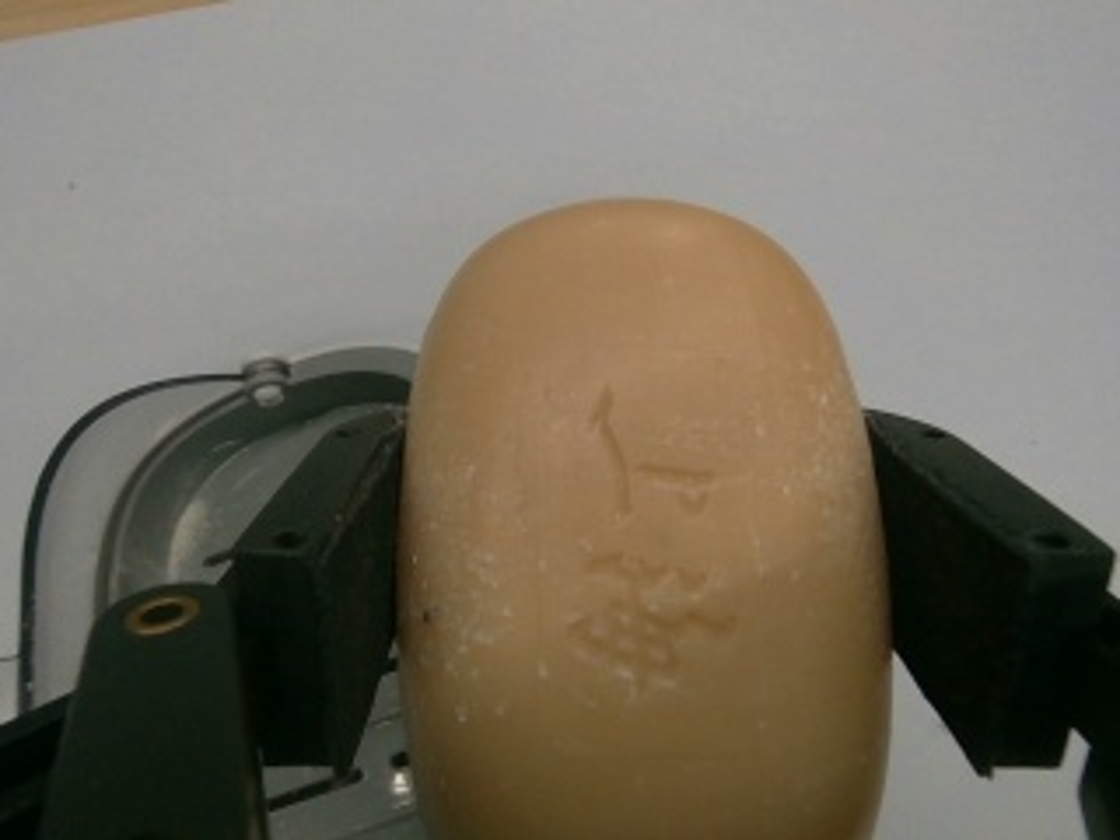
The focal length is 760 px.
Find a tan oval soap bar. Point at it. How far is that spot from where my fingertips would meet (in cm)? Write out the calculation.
Where the fingertips would meet: pixel (614, 470), depth ≈ 11.4 cm
Tan oval soap bar: pixel (645, 600), depth ≈ 6.9 cm
Forward = object depth − fingertip depth = 6.9 − 11.4 = -4.5 cm
Right of the fingertips ≈ -0.1 cm
Down from the fingertips ≈ 0.9 cm
Straight-line distance = √(forward² + right² + down²) = √((-4.5)² + (-0.1)² + 0.9²) = 4.6 cm
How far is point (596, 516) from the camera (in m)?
0.07
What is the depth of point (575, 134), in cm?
25.6
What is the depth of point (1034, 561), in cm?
6.4
